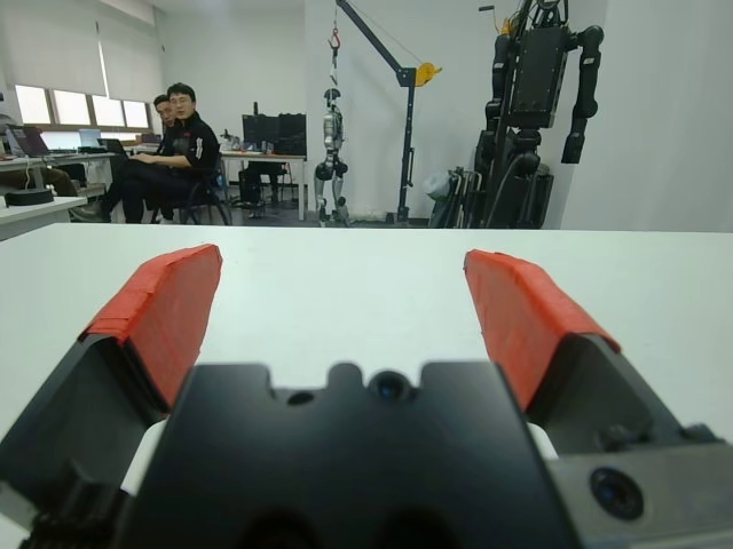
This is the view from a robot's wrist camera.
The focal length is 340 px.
Range to pixel (x=253, y=145)? 398 cm
Range to pixel (x=380, y=106)? 336 cm
Range to pixel (x=474, y=93)? 327 cm
Range to pixel (x=302, y=370)? 26 cm
